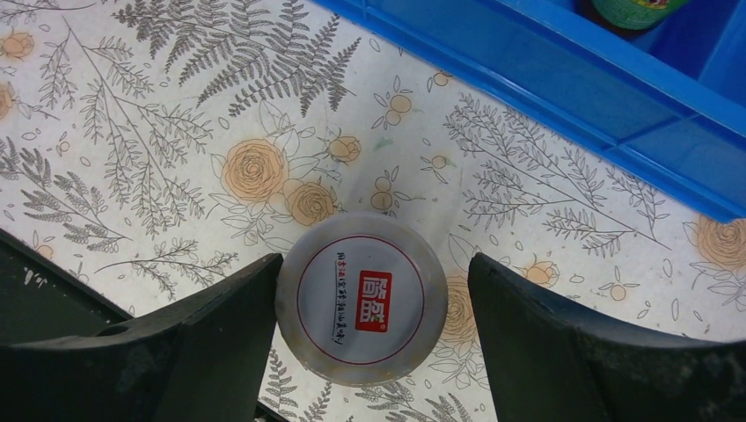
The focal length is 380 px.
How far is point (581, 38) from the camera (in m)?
0.147
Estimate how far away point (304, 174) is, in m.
0.232
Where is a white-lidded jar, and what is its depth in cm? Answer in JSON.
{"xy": [361, 301], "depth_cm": 12.7}
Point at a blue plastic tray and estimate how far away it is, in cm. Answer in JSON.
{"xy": [643, 97], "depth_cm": 16.4}
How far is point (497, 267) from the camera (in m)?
0.122
